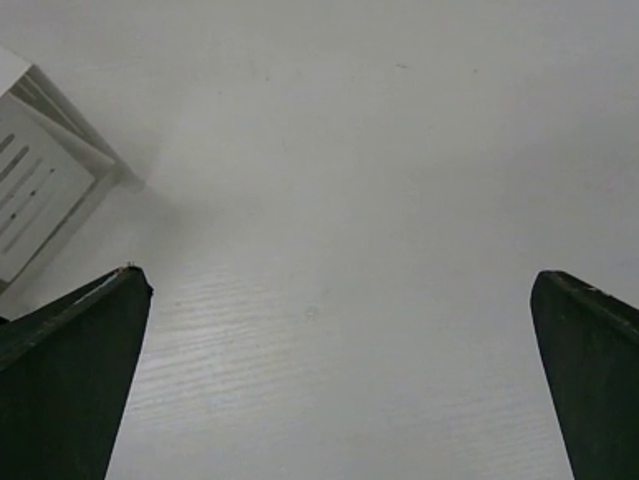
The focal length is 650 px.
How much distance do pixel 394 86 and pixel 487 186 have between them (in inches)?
3.49

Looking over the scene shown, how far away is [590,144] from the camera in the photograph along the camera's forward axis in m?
0.377

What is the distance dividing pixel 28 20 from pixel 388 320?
34.1cm

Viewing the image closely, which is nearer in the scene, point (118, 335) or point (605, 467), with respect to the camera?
point (605, 467)

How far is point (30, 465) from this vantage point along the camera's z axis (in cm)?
10.0

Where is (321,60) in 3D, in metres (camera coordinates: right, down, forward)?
(0.002, -0.118, 0.423)

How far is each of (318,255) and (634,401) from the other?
282mm

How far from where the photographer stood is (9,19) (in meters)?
0.473

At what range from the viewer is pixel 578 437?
0.122m

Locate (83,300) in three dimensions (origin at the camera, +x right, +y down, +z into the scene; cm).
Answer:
(-4.4, 1.1, 12.3)

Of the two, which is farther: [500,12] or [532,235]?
[500,12]

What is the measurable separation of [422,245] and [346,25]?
16.5cm

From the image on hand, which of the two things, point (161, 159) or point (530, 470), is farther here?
point (161, 159)

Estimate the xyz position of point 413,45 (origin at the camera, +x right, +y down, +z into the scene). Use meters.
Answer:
(0.061, -0.127, 0.418)

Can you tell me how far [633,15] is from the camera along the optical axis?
40.5 cm

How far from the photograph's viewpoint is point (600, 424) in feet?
0.365

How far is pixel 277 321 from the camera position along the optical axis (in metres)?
0.365

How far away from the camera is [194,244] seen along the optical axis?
388mm

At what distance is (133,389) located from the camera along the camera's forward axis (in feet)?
1.187

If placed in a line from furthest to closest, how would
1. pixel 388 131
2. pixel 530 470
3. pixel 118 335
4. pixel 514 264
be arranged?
pixel 388 131 → pixel 514 264 → pixel 530 470 → pixel 118 335

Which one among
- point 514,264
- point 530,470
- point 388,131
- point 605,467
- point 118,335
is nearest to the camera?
point 605,467

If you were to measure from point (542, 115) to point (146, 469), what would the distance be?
29.9 centimetres

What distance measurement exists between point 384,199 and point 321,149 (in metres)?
0.052
